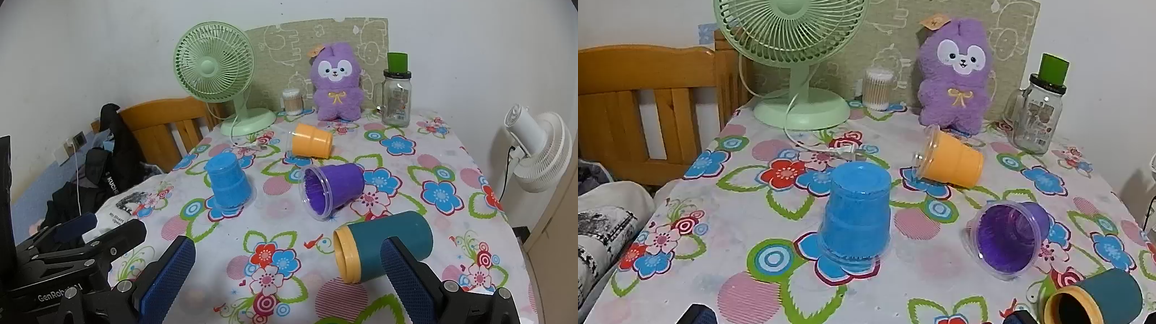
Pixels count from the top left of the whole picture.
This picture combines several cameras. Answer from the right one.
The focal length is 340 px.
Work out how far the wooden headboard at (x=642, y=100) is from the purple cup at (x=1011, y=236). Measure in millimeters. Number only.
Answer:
798
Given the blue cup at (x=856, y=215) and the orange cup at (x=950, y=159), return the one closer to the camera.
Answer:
blue cup
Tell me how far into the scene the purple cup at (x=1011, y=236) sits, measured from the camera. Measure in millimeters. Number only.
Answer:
359
